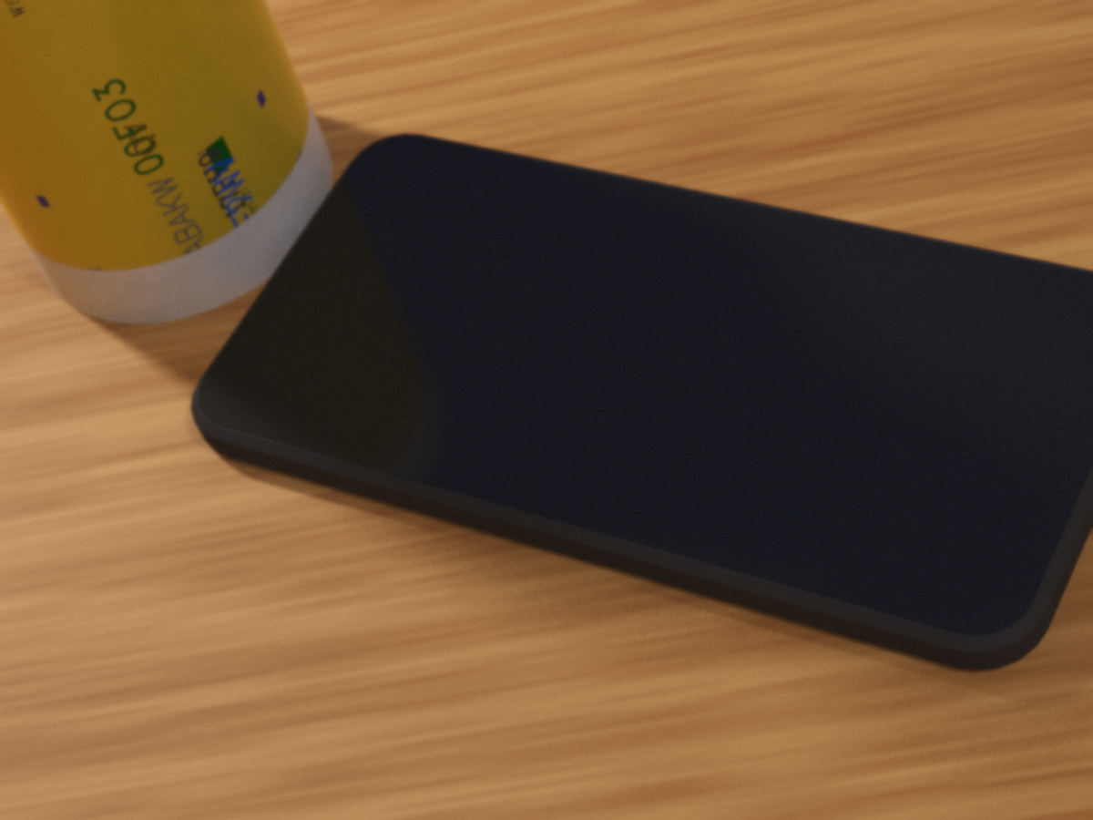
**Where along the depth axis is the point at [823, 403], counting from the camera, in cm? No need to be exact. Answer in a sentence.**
It's roughly 38 cm from the lens.

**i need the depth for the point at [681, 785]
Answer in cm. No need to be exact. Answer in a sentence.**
The camera is 35 cm from the point at [681, 785].

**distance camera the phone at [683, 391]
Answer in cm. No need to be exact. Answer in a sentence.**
The camera is 39 cm from the phone at [683, 391].

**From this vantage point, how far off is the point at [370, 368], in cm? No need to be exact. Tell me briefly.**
41 cm.

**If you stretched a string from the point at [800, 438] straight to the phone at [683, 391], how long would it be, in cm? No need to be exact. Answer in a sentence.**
My estimate is 2 cm.

